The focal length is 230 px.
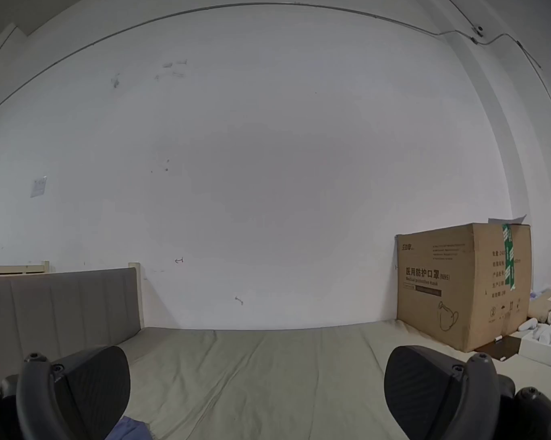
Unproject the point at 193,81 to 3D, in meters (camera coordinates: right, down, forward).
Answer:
(-0.555, -1.003, 1.373)

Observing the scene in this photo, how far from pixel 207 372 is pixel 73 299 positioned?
0.573 metres

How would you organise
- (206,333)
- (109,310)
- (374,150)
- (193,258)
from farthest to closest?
(374,150), (193,258), (206,333), (109,310)

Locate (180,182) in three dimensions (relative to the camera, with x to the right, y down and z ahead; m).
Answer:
(-0.549, -0.229, 1.255)

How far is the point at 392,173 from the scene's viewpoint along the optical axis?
52.45 inches

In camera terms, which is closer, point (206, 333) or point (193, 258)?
point (206, 333)

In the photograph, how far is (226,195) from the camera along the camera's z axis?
4.122 ft

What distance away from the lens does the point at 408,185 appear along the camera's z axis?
1.327 meters

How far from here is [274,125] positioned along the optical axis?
4.391 ft

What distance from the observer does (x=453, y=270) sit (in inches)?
30.04

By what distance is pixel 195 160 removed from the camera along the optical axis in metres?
1.280

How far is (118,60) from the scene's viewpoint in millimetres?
1401

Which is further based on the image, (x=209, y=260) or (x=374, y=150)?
(x=374, y=150)

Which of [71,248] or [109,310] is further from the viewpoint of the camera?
[71,248]

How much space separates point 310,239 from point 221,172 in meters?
0.631

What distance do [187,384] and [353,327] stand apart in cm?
89.2

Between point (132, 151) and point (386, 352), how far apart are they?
1766mm

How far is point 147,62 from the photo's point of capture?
1.396 metres

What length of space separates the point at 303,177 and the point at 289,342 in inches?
34.64

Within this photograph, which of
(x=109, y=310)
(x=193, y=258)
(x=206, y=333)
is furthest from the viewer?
(x=193, y=258)

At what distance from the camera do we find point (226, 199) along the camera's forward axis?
1.252m

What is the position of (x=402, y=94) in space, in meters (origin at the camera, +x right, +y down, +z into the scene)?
(0.982, -0.977, 1.442)

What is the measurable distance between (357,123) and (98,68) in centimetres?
226.4
